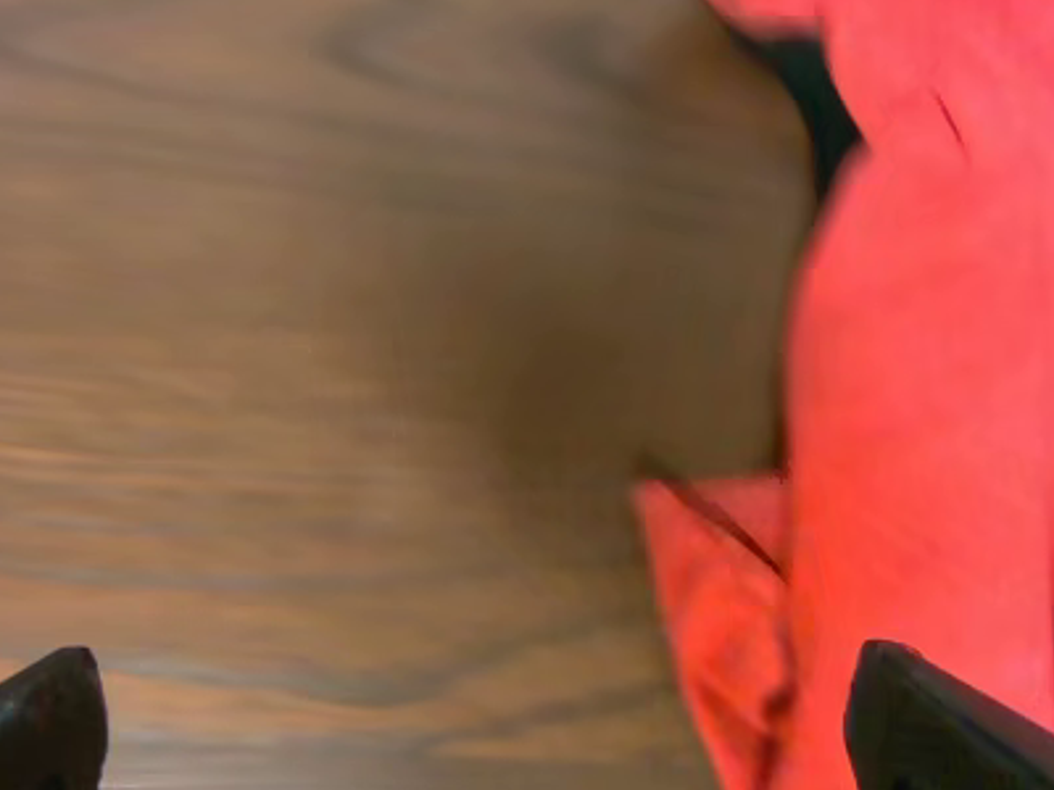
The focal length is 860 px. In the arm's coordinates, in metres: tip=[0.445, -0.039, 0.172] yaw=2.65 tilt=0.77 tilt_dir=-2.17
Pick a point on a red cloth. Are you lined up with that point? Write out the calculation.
Red cloth: pixel (1042, 512)
Going straight down, the gripper lands at: (408, 703)
Offset right in the image ≈ 0.201 m
Offset up in the image ≈ 0.060 m
Image right, in the arm's axes = (cos(yaw), sin(yaw)) = (cos(2.65), sin(2.65)) = (-0.882, 0.472)
Image up, in the arm's axes = (-sin(yaw), cos(yaw)) = (-0.472, -0.882)
Move = offset right · image right + offset up · image up = 0.201 · (-0.882, 0.472) + 0.060 · (-0.472, -0.882) = (-0.206, 0.042) m
Target = tip + move = (0.445, -0.039) + (-0.206, 0.042) = (0.239, 0.003) m
Distance to move = √((-0.206)² + 0.042²) = 0.210 m
Lined up (within 0.02 m)? 0.210 ≥ 0.02, so no
